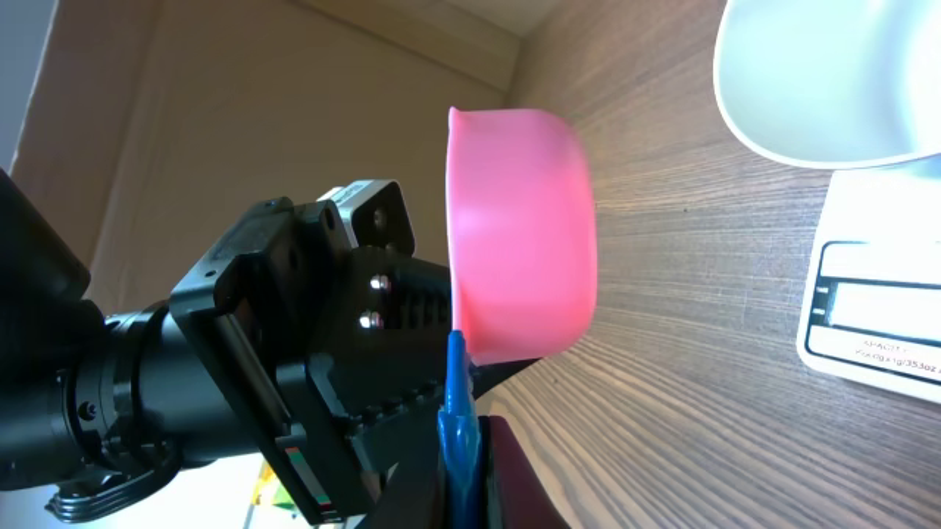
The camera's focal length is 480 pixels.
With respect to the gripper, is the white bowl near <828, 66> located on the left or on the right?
Relative to the gripper, the white bowl near <828, 66> is on the right.

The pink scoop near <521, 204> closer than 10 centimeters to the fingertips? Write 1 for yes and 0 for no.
1

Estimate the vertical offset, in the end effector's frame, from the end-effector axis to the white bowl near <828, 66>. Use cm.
For the arm to point straight at the white bowl near <828, 66>, its up/down shift in the tool frame is 6.4 centimeters up.

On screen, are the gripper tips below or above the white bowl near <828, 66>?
In the image, the gripper tips are below the white bowl near <828, 66>.

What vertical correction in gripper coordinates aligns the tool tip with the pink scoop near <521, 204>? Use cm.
The gripper's vertical error to the pink scoop near <521, 204>, expressed in its own frame, is 3.8 centimeters up.

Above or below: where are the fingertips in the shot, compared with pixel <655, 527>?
In the shot, the fingertips are above pixel <655, 527>.

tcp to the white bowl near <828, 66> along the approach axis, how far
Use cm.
In the gripper's forward direction, the gap from the tips to the white bowl near <828, 66> measures 16.1 centimeters.

